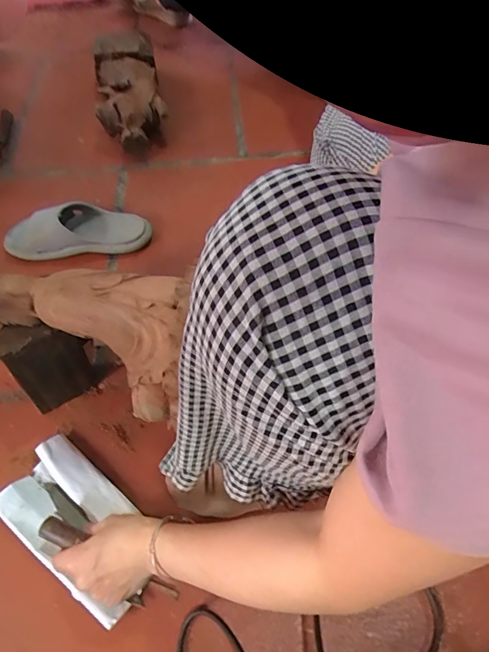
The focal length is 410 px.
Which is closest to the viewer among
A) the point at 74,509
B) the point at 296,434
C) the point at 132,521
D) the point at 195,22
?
the point at 296,434

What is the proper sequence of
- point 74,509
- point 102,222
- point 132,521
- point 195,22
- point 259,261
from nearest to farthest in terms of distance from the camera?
point 259,261, point 132,521, point 74,509, point 102,222, point 195,22

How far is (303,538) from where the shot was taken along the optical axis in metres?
0.285

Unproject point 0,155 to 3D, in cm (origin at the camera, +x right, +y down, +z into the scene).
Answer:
(-61.1, -42.7, 102.7)

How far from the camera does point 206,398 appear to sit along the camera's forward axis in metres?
0.266

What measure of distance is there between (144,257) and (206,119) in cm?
50.6

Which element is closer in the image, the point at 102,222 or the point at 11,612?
the point at 11,612

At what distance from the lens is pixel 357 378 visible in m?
0.180

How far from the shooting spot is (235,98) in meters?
1.058

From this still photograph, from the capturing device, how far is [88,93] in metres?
1.284

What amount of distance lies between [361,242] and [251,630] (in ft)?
1.558

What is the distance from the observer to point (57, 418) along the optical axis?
0.580m

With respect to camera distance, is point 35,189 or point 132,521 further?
point 35,189

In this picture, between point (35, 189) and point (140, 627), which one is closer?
point (140, 627)

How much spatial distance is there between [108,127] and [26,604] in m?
0.900

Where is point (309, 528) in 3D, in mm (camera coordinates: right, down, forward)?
(46, 141, 287)

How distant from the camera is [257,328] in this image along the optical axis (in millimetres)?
168

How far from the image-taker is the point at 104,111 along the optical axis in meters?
0.924

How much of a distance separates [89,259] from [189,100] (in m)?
0.603

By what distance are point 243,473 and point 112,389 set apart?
0.317m

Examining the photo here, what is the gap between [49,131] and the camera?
3.614ft

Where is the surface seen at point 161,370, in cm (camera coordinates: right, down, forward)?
(-8.4, 4.5, 41.7)
